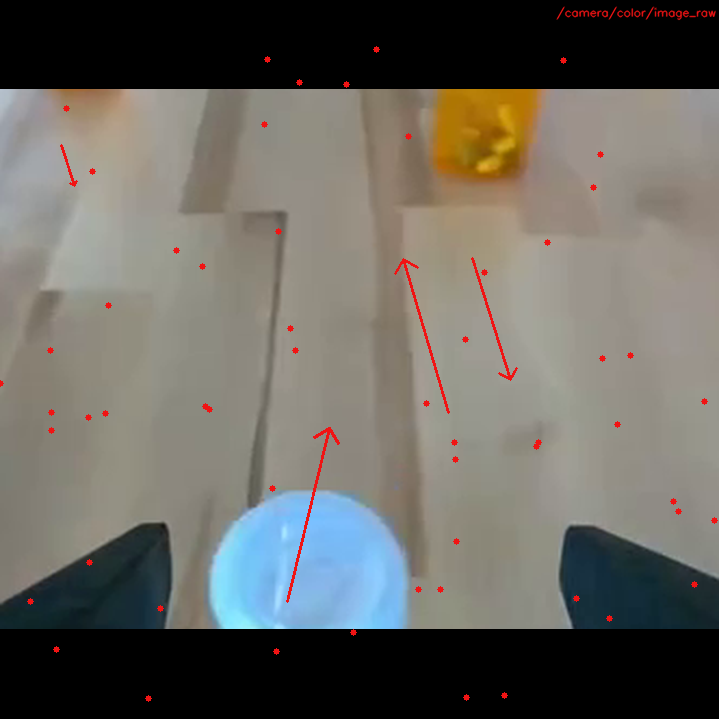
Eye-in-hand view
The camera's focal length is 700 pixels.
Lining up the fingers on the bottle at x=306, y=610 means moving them 1.0 cm to the left and 1.4 cm down.
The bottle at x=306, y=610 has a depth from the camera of 12.0 cm.
